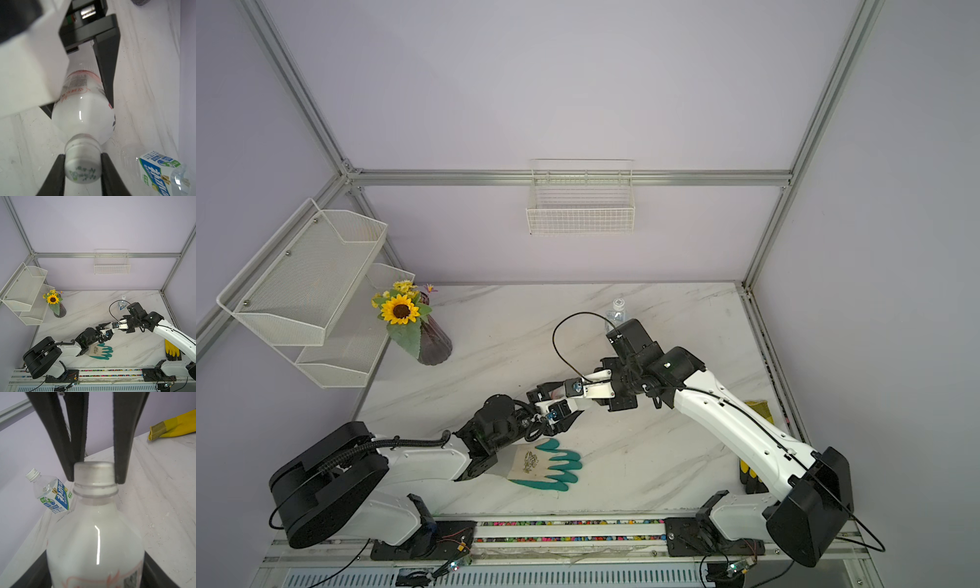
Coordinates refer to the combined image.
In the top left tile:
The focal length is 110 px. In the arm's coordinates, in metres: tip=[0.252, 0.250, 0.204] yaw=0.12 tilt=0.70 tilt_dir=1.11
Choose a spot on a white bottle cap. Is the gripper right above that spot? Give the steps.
White bottle cap: at (82, 170)
Going straight down, the gripper lands at: (82, 160)
Gap right in the picture ~ -0.007 m
Gap up in the picture ~ 0.000 m
Picture right, in the arm's axes = (cos(yaw), sin(yaw)) = (cos(0.12), sin(0.12)) = (0.993, 0.120)
Picture up, in the arm's axes = (-sin(yaw), cos(yaw)) = (-0.120, 0.993)
Move = gap right * picture right + gap up * picture up = -0.007 * (0.993, 0.120) + 0.000 * (-0.120, 0.993) = (-0.007, -0.001) m
Goal = tip + move = (0.252, 0.250) + (-0.007, -0.001) = (0.245, 0.249) m
Distance to move = sqrt((-0.007)**2 + (-0.001)**2) = 0.007 m
Lined up (within 0.02 m)? 0.007 < 0.02, so yes
